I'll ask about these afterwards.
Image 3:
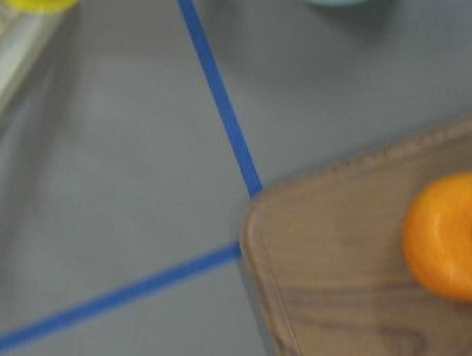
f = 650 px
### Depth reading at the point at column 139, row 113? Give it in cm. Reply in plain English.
The estimated depth of the point at column 139, row 113 from the camera is 45.0 cm.

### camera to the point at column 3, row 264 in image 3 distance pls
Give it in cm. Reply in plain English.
The distance between the lens and the point at column 3, row 264 in image 3 is 44.3 cm.

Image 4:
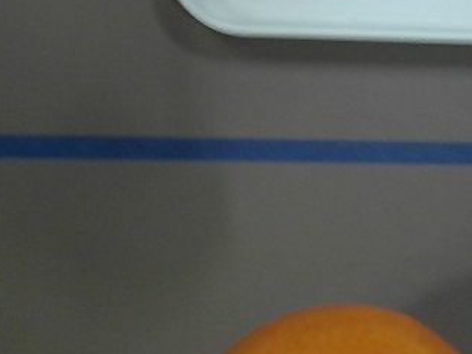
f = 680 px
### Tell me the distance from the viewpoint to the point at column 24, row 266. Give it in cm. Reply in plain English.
The distance between the camera and the point at column 24, row 266 comes out to 27.9 cm.

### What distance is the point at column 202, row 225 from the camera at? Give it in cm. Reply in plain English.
The distance between the camera and the point at column 202, row 225 comes out to 28.2 cm.

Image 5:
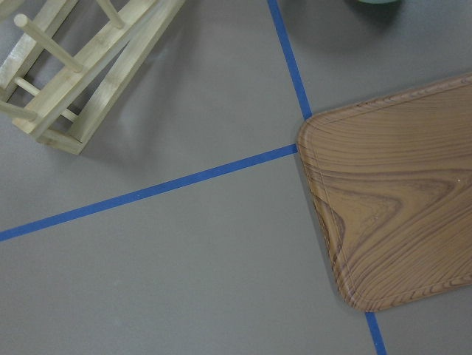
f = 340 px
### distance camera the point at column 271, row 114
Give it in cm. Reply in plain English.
Along the camera's viewing axis, the point at column 271, row 114 is 38.1 cm out.

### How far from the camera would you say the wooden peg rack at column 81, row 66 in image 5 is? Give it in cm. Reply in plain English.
The depth of the wooden peg rack at column 81, row 66 in image 5 is 30.0 cm.

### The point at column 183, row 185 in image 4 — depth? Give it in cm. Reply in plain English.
Measured from the camera, the point at column 183, row 185 in image 4 is 28.4 cm away.

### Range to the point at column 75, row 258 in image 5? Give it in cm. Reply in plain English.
Relative to the camera, the point at column 75, row 258 in image 5 sits at a depth of 37.5 cm.

